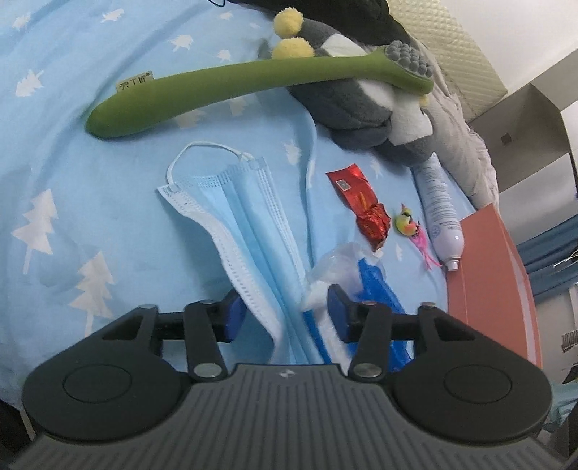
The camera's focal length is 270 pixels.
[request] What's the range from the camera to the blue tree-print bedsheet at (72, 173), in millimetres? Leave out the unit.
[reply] 128
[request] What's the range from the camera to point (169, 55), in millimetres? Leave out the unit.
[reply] 225
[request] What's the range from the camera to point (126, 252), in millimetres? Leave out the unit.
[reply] 139
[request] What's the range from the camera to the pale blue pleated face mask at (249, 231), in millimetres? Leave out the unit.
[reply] 180
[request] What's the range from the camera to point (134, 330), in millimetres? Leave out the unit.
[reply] 79
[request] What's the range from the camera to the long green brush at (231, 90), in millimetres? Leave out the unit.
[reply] 191
